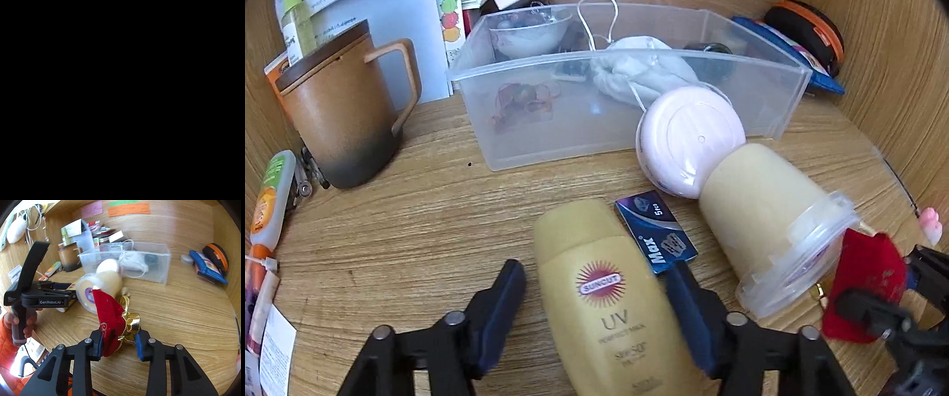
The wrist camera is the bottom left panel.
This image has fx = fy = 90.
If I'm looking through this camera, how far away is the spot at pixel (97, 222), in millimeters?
329 millimeters

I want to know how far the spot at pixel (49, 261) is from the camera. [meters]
0.365 meters

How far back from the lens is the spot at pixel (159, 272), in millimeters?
191 millimeters

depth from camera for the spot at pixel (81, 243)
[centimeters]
36.3 centimeters

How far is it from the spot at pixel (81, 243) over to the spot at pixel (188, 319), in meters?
0.489 meters

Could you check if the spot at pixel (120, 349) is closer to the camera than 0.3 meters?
yes

